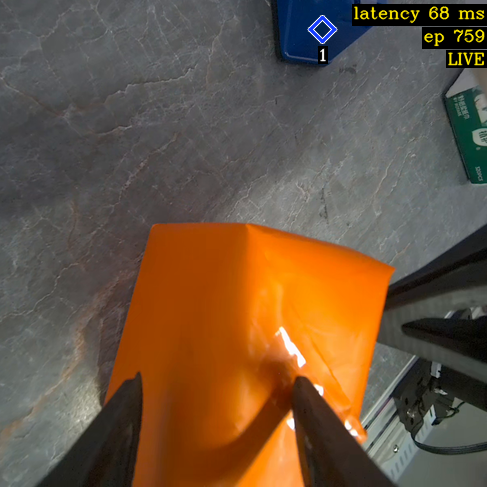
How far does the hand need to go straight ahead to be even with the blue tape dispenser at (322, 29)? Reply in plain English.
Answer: The approach-axis offset between the TCP and the blue tape dispenser at (322, 29) is 191 mm.
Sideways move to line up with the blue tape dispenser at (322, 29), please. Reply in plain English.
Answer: The arm's lateral step to align the jaws with the blue tape dispenser at (322, 29) is 88 mm to the right.
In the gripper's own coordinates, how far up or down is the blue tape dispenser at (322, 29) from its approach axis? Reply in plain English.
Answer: The end-effector-frame vertical offset from the gripper line to the blue tape dispenser at (322, 29) comes out to 128 mm up.
